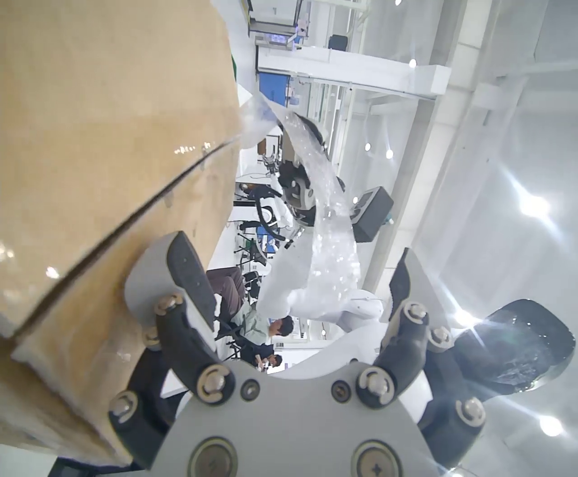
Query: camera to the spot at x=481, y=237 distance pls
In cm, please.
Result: It's 409.5 cm away.
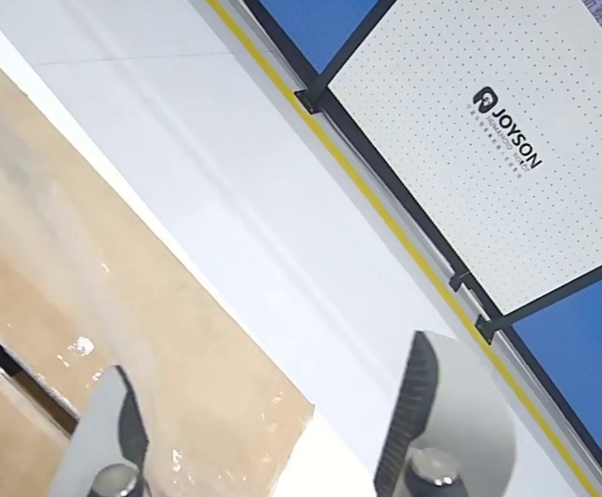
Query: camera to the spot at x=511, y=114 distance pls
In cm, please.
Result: It's 199.5 cm away.
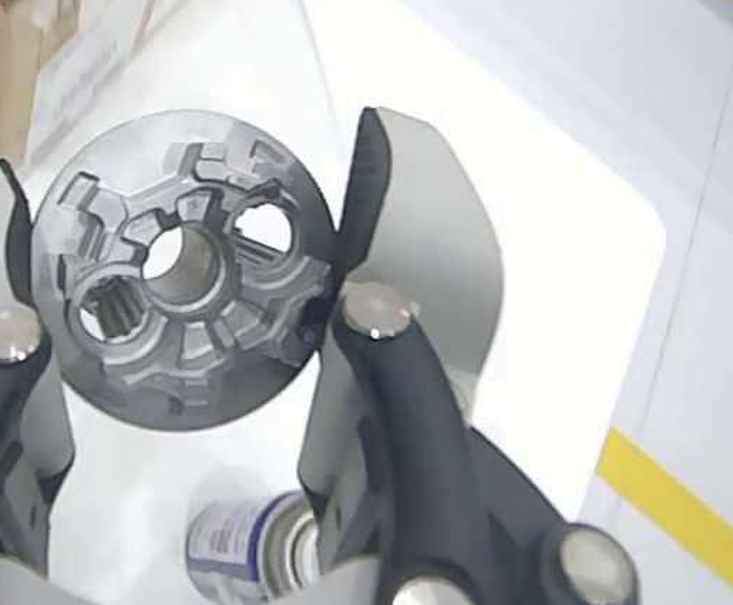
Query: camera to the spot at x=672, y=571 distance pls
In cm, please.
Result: It's 130.0 cm away.
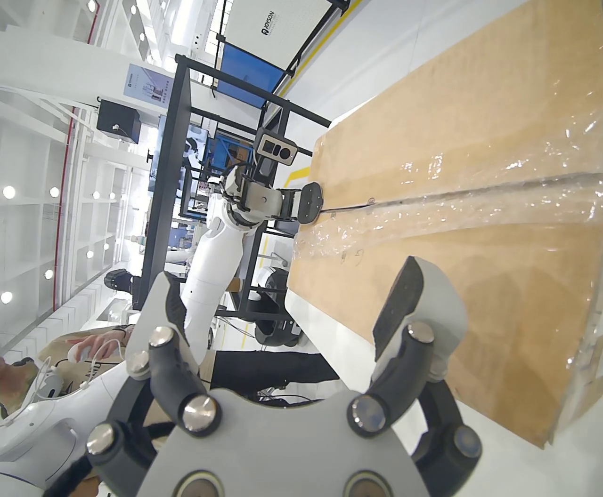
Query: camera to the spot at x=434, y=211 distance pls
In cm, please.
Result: It's 15.3 cm away.
